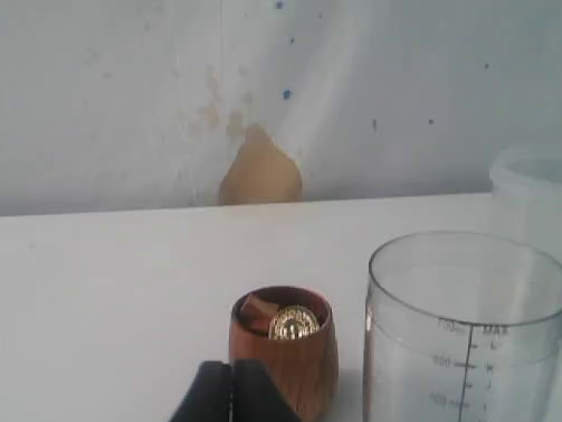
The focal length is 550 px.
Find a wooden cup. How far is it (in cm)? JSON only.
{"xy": [282, 354], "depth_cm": 34.0}
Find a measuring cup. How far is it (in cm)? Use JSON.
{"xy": [466, 371], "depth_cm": 23.5}
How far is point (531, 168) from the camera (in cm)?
42.7
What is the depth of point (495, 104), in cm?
70.1
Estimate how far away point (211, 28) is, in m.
0.678
